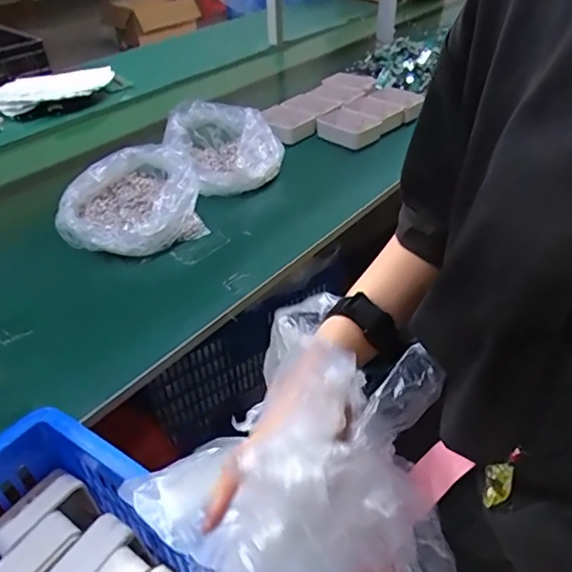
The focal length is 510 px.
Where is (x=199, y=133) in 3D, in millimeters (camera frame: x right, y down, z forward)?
(-179, -316, 1052)

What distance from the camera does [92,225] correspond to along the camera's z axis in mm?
826

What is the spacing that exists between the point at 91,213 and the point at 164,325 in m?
0.25

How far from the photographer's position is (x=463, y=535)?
335mm

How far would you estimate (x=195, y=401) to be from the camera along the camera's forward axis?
1.25 metres

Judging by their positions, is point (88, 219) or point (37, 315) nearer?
point (37, 315)

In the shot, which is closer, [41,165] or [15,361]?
[15,361]

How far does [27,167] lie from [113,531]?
0.98 meters

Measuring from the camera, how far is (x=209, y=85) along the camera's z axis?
56.20 inches

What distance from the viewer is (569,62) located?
0.20 metres

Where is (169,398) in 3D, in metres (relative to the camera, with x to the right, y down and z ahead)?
(-0.276, 0.266, 1.199)

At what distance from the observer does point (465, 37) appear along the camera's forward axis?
27.1 cm

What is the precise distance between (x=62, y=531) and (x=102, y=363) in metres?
0.28

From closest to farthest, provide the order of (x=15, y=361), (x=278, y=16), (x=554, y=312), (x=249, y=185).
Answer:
(x=554, y=312) < (x=15, y=361) < (x=249, y=185) < (x=278, y=16)

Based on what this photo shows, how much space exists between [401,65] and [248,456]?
1.27 m

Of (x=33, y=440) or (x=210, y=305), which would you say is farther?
(x=210, y=305)

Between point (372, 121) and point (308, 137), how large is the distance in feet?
0.49

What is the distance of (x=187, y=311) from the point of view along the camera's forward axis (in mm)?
809

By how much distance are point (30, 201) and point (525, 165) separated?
1009 mm

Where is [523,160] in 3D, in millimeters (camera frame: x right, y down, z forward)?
(102, -54, 219)

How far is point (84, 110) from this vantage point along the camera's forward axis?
1286mm

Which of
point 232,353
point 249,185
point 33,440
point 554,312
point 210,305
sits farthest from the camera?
point 232,353

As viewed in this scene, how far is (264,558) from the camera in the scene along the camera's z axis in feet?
1.01
